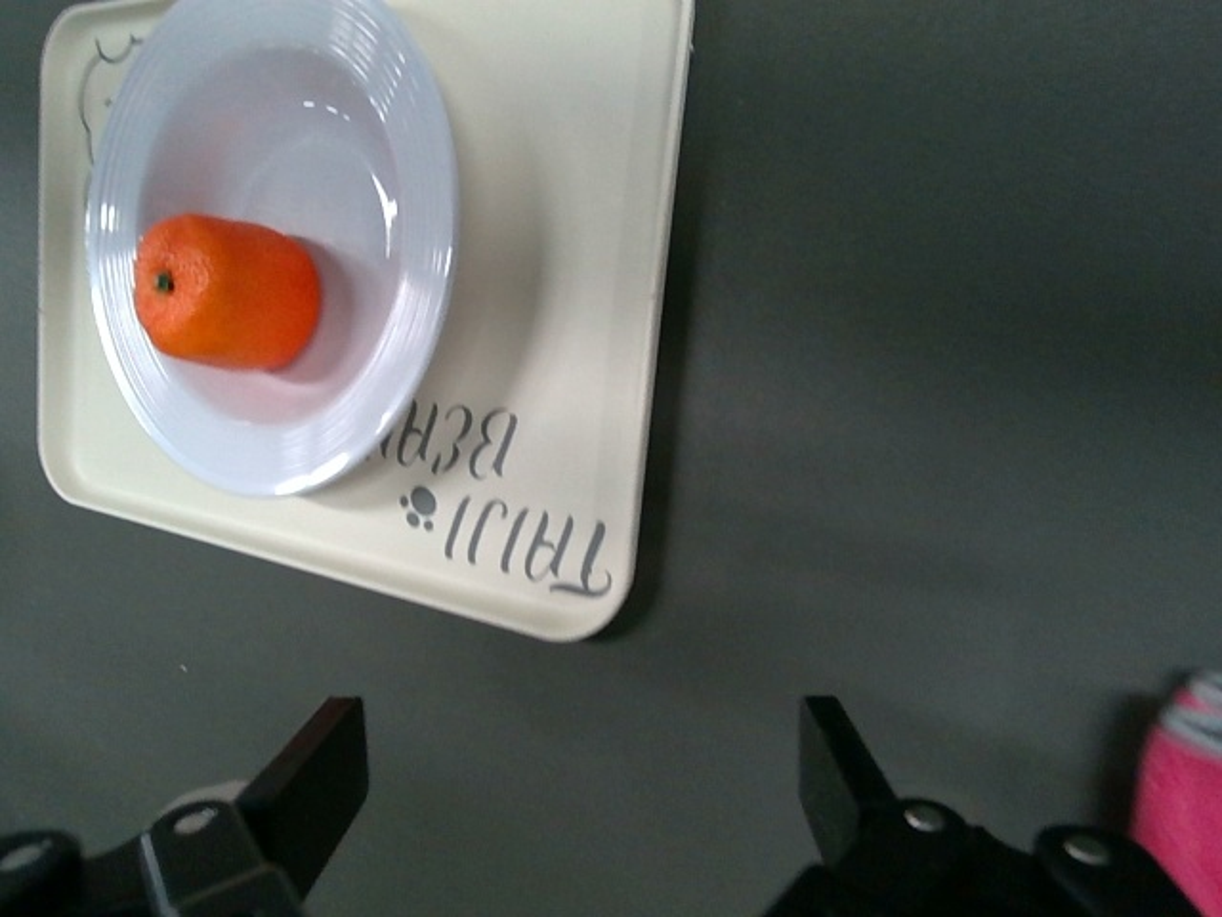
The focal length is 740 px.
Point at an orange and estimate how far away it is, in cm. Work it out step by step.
Pixel: (226, 287)
Endpoints: (215, 363), (238, 221)
Apparent size = sqrt((238 - 215)^2 + (363 - 221)^2) = 144 px
True size: about 6.0 cm
Distance from the camera = focal length * true size / apparent size = 740 * 6.0 / 144 = 30.8 cm
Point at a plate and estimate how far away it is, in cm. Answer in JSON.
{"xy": [291, 115], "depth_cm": 34.6}
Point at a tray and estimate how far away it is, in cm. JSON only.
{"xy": [493, 511], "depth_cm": 31.0}
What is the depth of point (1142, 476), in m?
0.214
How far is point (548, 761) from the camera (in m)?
0.308
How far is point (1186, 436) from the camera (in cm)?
20.9
